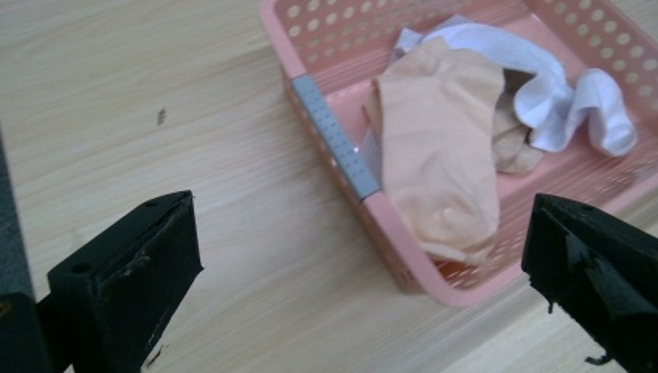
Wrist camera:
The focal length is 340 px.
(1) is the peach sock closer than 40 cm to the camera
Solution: Yes
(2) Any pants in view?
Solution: No
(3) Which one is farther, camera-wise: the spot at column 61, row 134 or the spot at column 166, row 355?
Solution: spot at column 61, row 134
